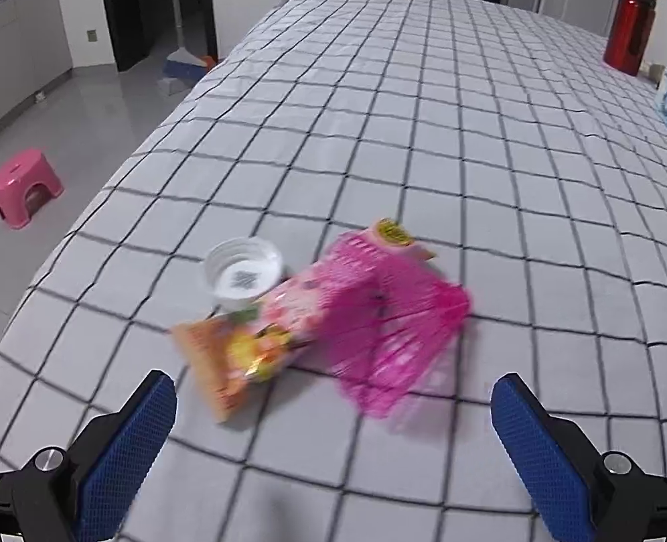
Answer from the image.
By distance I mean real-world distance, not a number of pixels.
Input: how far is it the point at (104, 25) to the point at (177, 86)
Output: 93.9 centimetres.
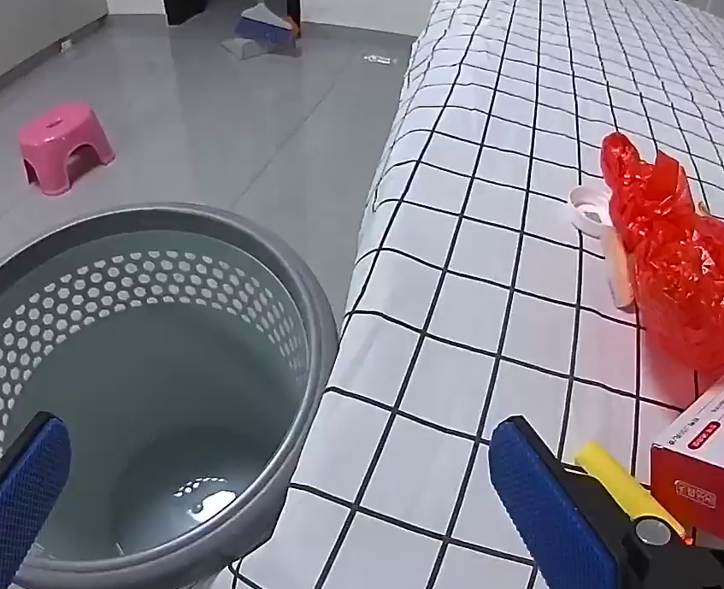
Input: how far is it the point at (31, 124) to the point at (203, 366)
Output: 154.6 centimetres.
